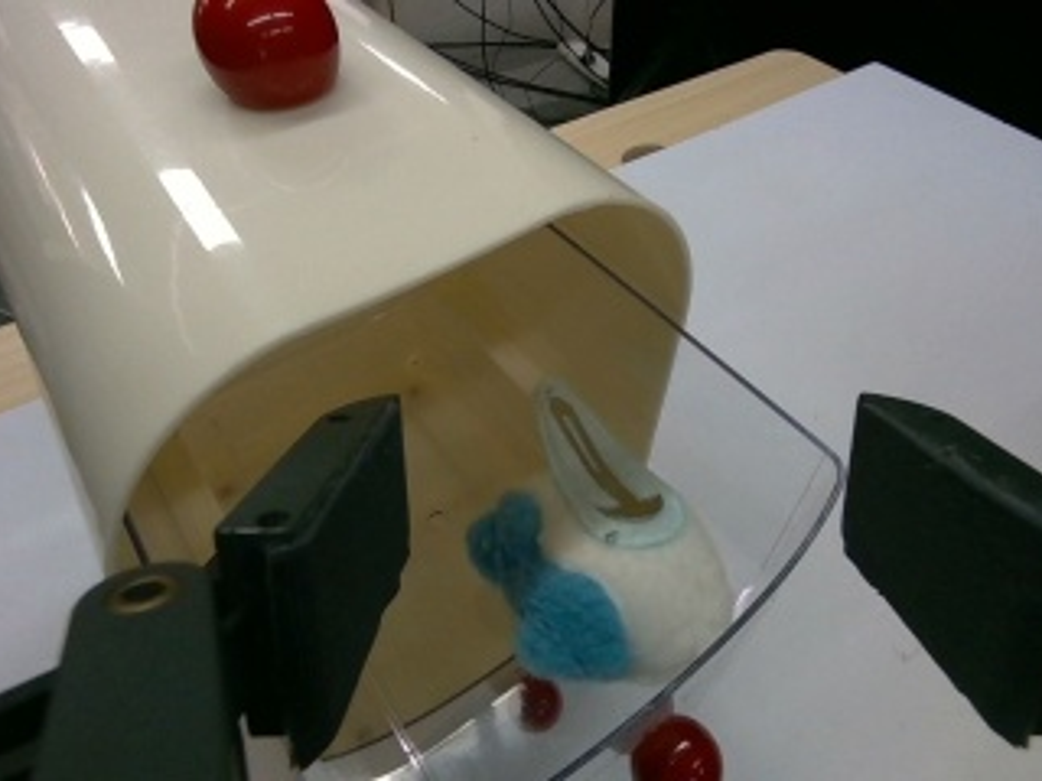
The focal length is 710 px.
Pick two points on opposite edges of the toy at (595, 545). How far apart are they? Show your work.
Real size ≈ 5.1 cm
Opposite edges: (516, 628), (661, 478)
Size in pixels = √((661 - 516)² + (628 - 478)²) = 209 px
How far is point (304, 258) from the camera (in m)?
0.109
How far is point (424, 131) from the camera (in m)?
0.131
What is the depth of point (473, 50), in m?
2.127
